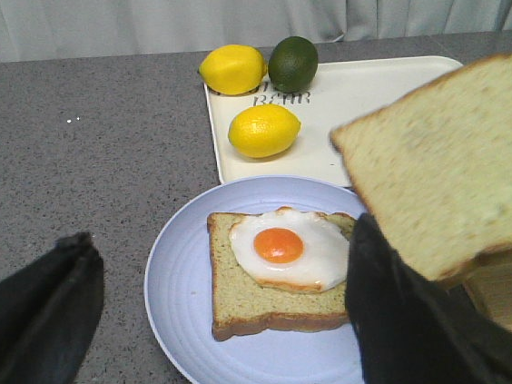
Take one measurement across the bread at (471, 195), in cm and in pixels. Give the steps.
Physical size ≈ 10.5 cm
Edges: (424, 85), (499, 261)
Apparent size = sqrt((499 - 424)^2 + (261 - 85)^2) = 191 px
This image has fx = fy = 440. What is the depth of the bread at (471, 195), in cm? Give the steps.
Distance from the camera = focal length * physical size / apparent size = 440 * 10.5 / 191 = 24.2 cm
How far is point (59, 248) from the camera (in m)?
0.096
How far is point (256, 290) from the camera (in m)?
0.346
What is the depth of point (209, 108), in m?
0.568
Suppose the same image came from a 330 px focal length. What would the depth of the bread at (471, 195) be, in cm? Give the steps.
Distance from the camera = focal length * physical size / apparent size = 330 * 10.5 / 191 = 18.1 cm
